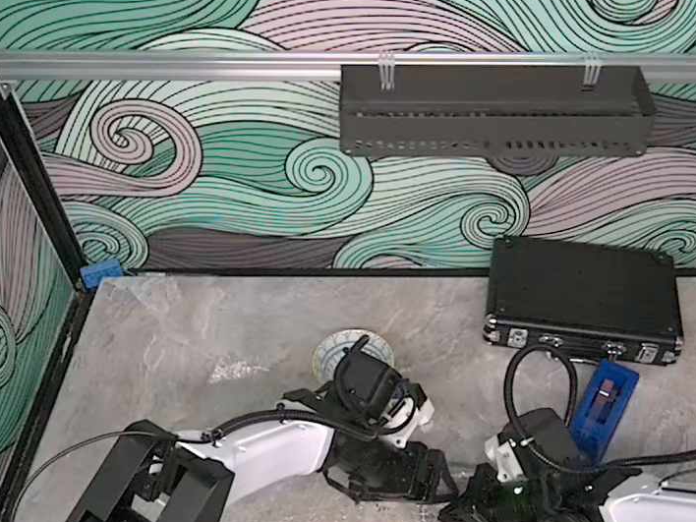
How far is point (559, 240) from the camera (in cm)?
122.9
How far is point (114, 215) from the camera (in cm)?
119.5
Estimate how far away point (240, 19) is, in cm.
94.7
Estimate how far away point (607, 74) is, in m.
0.96
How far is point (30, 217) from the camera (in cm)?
113.1
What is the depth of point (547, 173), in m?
1.15
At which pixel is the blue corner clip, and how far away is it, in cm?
(91, 276), 124.4 cm
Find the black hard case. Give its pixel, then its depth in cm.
(535, 287), 116.2 cm
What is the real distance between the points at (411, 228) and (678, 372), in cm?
48.7
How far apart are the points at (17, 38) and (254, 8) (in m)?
0.33
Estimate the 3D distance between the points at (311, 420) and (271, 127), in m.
0.57
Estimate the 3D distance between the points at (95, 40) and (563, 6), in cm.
62.7
